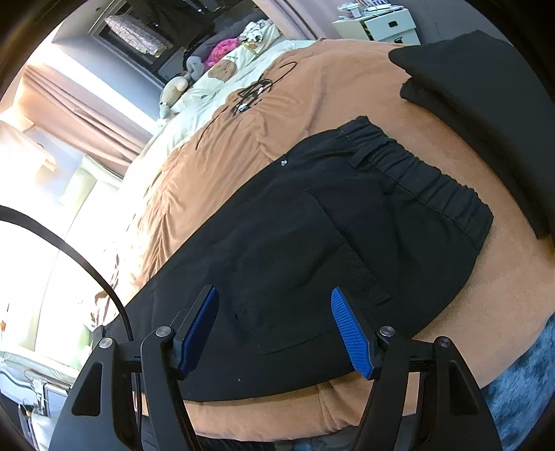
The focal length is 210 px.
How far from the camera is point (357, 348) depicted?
0.233 feet

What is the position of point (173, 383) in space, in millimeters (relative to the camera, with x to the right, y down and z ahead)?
(-31, 46, 49)

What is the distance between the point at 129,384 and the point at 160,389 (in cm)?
2.8

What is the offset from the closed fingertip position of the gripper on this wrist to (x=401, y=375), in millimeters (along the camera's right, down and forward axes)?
(38, 6, -84)

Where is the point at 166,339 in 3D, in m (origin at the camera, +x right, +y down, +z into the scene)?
(-0.041, 0.040, 0.068)

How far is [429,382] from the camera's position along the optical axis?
48mm

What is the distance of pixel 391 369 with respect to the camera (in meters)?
0.05

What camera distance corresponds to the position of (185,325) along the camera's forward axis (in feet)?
0.26

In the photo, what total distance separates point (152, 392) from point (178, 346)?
24mm

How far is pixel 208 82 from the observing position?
1.13m

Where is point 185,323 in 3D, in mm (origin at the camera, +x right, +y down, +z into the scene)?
(-37, 37, 79)

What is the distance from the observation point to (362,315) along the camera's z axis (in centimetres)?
8.3

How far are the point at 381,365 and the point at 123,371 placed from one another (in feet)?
0.30

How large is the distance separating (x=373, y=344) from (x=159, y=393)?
0.237ft

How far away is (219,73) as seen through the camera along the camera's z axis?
43.18 inches

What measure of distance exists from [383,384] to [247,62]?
1.54 metres

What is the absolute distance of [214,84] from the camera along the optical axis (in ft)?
3.73

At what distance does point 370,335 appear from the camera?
6.9cm
